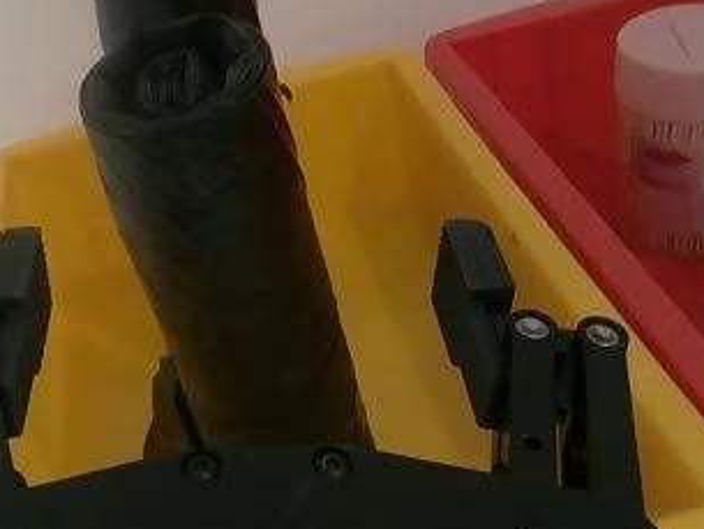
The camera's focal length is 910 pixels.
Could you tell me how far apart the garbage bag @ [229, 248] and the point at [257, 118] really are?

2.9 centimeters

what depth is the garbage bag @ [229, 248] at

19.3 centimeters

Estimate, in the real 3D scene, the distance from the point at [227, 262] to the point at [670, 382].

12.0 centimeters

